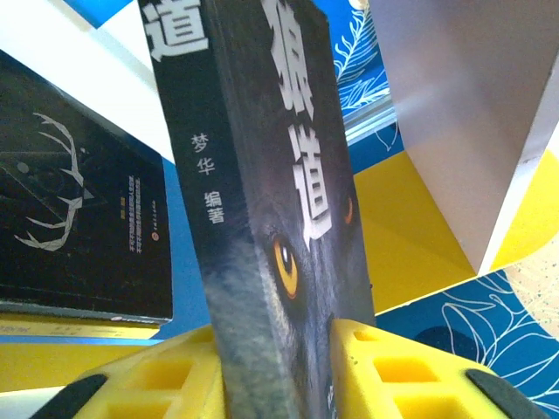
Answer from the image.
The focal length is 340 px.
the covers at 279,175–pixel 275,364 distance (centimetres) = 4.3
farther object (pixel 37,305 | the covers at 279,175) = pixel 37,305
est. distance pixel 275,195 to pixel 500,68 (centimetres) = 11.6
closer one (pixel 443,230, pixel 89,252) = pixel 89,252
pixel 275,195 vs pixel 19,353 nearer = pixel 275,195
